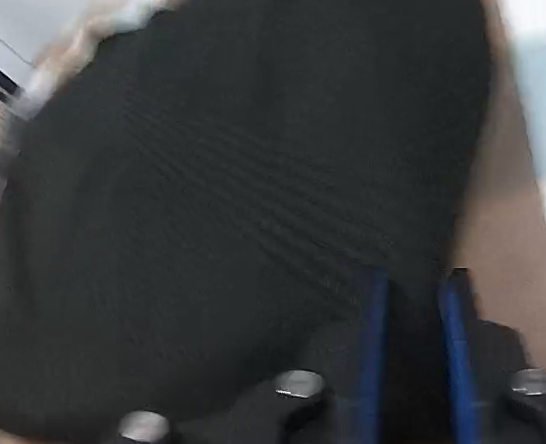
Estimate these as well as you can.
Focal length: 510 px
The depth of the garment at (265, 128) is twenty-one centimetres.
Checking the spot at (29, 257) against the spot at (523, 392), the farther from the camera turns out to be the spot at (29, 257).
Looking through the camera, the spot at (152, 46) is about thirty-four centimetres away.
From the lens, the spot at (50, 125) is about forty-two centimetres away.
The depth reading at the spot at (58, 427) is twenty-three centimetres.
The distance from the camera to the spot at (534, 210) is twelve centimetres.
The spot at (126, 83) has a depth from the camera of thirty-four centimetres.
